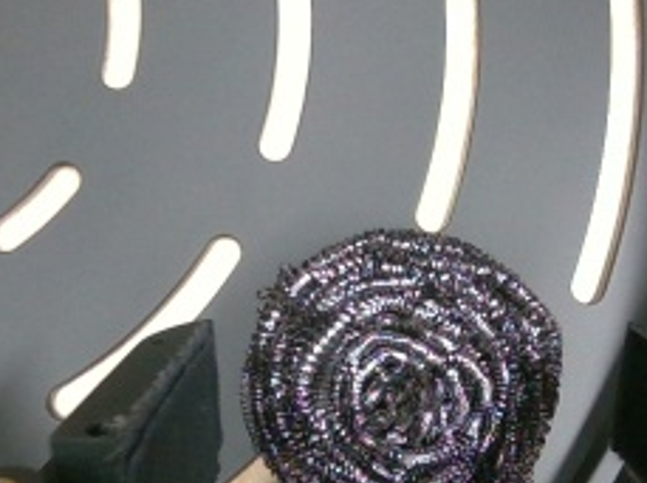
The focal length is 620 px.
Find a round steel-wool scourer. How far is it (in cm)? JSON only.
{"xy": [402, 362], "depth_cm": 10.4}
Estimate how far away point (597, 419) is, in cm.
14.4
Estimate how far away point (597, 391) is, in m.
0.145
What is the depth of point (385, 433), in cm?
10.3
